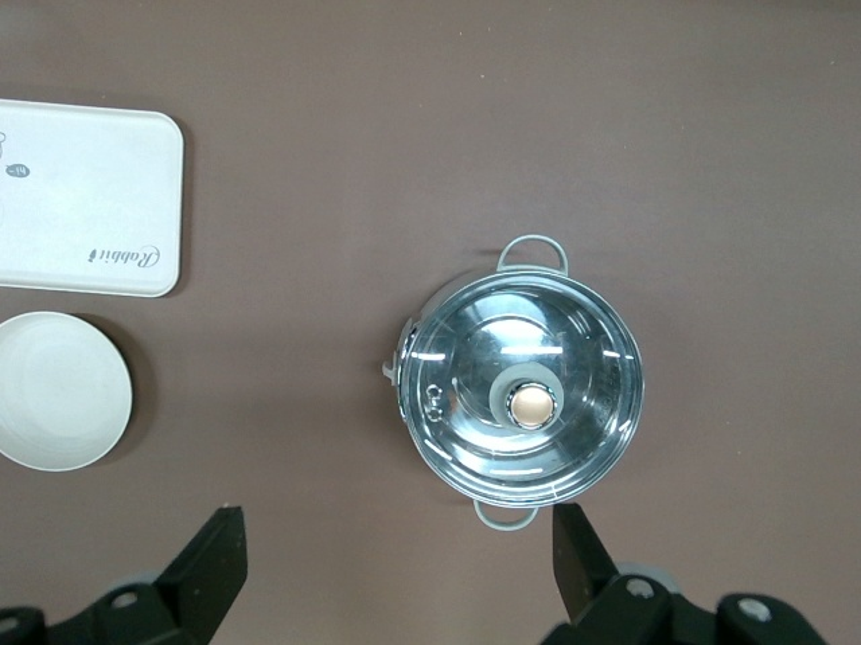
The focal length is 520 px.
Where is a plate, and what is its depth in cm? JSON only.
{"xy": [63, 375], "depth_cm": 64.7}
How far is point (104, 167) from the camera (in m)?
0.623
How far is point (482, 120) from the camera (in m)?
0.620
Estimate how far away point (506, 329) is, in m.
0.609
